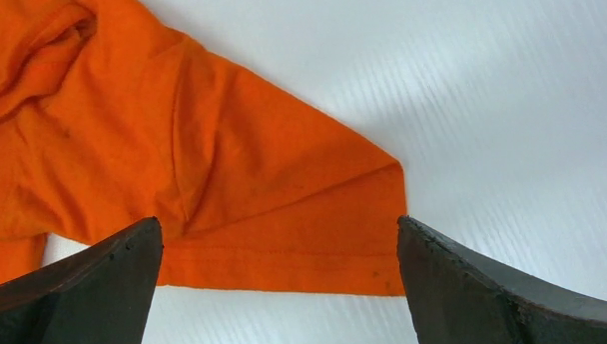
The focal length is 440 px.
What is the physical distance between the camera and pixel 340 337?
0.228 m

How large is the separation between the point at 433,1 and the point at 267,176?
0.118 metres

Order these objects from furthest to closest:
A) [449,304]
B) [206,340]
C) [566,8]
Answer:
[206,340] > [566,8] > [449,304]

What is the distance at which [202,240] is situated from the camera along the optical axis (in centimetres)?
22.7

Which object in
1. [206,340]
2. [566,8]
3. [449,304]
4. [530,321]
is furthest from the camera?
[206,340]

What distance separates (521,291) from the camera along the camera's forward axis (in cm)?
8.4

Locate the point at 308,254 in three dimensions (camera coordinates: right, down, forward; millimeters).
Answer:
(3, 42, 223)

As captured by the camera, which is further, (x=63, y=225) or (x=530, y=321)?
(x=63, y=225)

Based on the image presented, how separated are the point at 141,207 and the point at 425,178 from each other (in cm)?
14.2

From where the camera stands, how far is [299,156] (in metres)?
0.213

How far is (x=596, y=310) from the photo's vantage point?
0.233ft

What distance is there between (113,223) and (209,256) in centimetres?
5.2

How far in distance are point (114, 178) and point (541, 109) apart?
211mm

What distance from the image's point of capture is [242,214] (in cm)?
21.9

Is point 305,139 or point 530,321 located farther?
point 305,139

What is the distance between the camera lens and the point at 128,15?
0.687 ft

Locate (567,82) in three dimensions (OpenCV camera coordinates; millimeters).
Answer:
(123, -42, 206)

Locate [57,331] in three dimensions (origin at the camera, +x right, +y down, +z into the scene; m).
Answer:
(-0.046, 0.030, 0.079)

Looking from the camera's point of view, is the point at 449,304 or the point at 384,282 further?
the point at 384,282

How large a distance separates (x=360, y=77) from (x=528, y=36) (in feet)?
0.263

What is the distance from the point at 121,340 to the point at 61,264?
2.6 centimetres

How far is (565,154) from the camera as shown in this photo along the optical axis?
20.8 cm

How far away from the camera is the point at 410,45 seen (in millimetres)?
213
